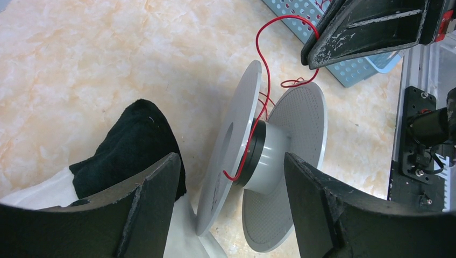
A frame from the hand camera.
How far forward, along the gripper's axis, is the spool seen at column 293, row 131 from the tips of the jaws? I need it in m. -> About 0.076 meters along the axis.
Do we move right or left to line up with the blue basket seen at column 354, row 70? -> It's right for the blue basket seen at column 354, row 70.
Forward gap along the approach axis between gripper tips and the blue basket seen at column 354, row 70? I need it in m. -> Looks like 0.268 meters.
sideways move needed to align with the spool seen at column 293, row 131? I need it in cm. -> I'd say 6.6 centimeters right.
